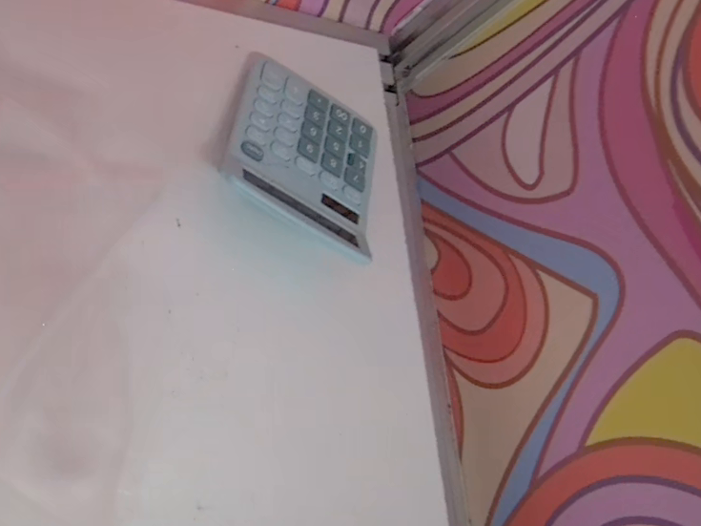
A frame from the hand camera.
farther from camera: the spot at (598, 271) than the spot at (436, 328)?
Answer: Nope.
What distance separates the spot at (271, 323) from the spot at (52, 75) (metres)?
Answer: 0.229
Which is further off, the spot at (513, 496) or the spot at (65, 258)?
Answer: spot at (513, 496)
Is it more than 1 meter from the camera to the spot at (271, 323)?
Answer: Nope.
